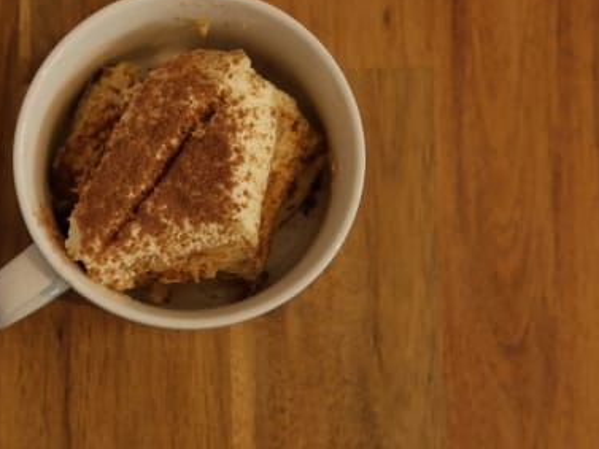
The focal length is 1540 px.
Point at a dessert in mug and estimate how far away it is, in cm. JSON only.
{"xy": [181, 170], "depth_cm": 42.1}
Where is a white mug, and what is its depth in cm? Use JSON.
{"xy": [150, 43], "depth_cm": 45.2}
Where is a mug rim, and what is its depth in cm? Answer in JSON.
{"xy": [118, 297], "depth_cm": 42.3}
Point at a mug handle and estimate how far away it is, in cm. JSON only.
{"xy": [18, 289], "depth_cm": 41.7}
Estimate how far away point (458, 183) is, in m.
0.48
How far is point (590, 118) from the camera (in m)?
0.48
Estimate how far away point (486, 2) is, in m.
0.49
